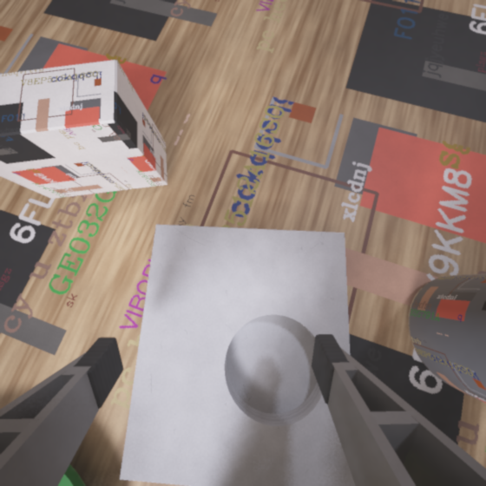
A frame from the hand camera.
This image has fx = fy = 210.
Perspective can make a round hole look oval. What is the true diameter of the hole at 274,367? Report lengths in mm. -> 55
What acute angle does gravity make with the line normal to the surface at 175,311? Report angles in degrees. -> 0
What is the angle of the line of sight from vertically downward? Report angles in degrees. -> 12
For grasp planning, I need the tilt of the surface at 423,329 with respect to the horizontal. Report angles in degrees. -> 90
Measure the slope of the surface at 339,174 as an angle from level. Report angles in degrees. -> 0
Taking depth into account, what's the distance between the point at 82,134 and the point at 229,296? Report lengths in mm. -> 110
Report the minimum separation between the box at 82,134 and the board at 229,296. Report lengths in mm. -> 36
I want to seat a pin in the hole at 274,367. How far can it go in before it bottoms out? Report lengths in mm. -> 11
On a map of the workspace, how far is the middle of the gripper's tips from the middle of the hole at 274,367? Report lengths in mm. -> 31
